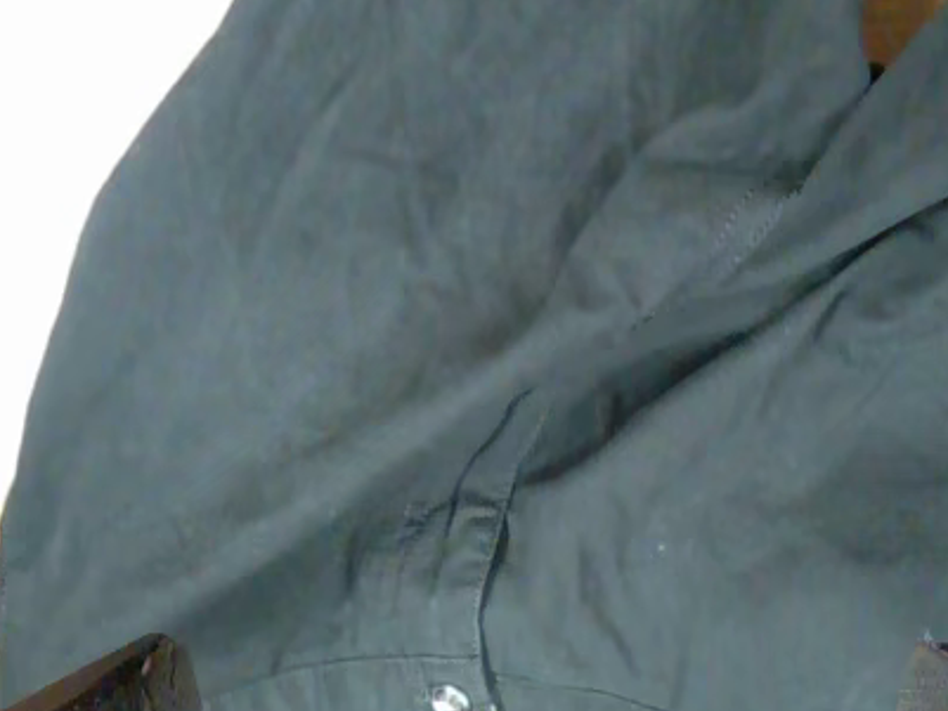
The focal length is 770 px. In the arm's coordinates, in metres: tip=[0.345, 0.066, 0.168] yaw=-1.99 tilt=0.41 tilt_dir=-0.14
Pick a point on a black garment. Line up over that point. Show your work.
Black garment: pixel (637, 369)
Spot straight below the gripper: (608, 482)
Offset right in the image: about 0.008 m
Offset up in the image: about 0.038 m
Image right, in the arm's axes = (cos(yaw), sin(yaw)) = (cos(-1.99), sin(-1.99)) = (-0.407, -0.913)
Image up, in the arm's axes = (-sin(yaw), cos(yaw)) = (0.913, -0.407)
Move = offset right * image right + offset up * image up = 0.008 * (-0.407, -0.913) + 0.038 * (0.913, -0.407) = (0.031, -0.023) m
Goal = tip + move = (0.345, 0.066) + (0.031, -0.023) = (0.376, 0.043) m
Distance to move = sqrt(0.031^2 + (-0.023)^2) = 0.039 m
Lined up already (within 0.02 m)? 0.039 >= 0.02, so no
